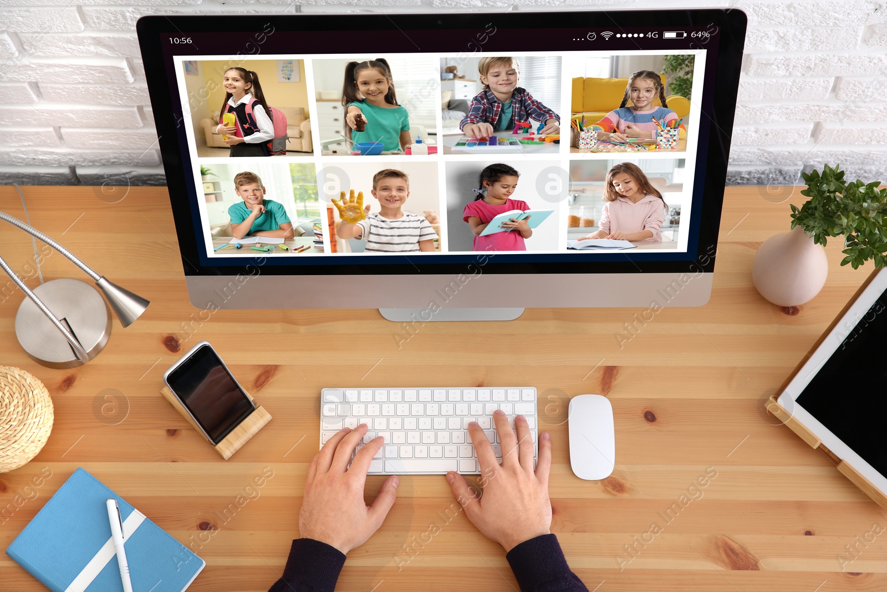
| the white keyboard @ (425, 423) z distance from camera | 86.2 centimetres. |
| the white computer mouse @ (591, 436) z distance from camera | 85.1 centimetres. |
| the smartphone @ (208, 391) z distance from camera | 85.0 centimetres. |
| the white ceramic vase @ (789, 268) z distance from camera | 91.1 centimetres. |
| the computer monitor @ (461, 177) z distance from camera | 78.8 centimetres. |
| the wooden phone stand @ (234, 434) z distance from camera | 85.4 centimetres. |
